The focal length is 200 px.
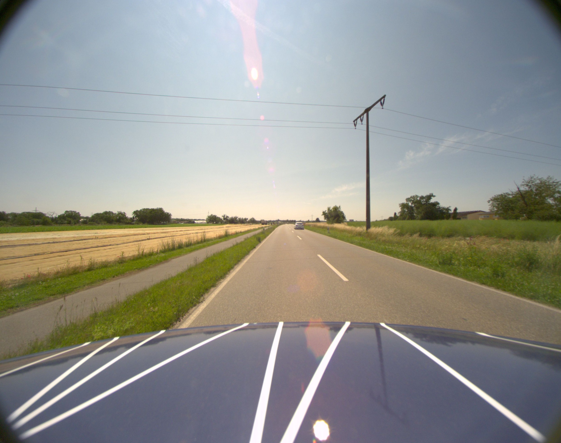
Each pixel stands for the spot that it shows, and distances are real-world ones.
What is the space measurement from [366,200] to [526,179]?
139ft

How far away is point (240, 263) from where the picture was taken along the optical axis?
7881 mm

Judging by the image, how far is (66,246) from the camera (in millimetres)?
20271

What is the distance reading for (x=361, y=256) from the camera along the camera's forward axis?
377 inches

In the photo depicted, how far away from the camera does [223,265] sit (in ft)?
24.6

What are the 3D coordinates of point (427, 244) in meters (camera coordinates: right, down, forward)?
(7.51, 1.07, 10.15)

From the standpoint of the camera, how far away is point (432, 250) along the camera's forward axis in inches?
357

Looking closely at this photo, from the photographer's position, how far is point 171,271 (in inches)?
346

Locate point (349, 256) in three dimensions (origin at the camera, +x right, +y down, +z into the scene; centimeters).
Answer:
(319, 156, 928)

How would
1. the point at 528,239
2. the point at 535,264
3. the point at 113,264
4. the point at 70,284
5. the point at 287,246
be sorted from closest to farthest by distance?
the point at 535,264 → the point at 70,284 → the point at 113,264 → the point at 287,246 → the point at 528,239

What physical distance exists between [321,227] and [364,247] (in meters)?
30.8

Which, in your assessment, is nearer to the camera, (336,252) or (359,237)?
(336,252)

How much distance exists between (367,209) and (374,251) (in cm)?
800

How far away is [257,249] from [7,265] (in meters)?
14.2

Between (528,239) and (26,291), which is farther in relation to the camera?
(528,239)

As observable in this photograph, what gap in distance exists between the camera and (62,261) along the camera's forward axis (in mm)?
12263

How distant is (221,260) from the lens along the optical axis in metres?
8.40

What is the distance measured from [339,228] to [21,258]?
32218 millimetres

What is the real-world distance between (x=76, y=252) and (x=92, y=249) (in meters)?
2.31

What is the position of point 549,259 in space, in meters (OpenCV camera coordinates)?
(8.09, 1.07, 5.96)

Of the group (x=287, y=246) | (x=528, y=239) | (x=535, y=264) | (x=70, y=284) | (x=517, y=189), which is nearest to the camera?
(x=535, y=264)

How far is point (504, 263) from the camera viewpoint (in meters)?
5.81

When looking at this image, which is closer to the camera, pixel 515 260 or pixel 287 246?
pixel 515 260
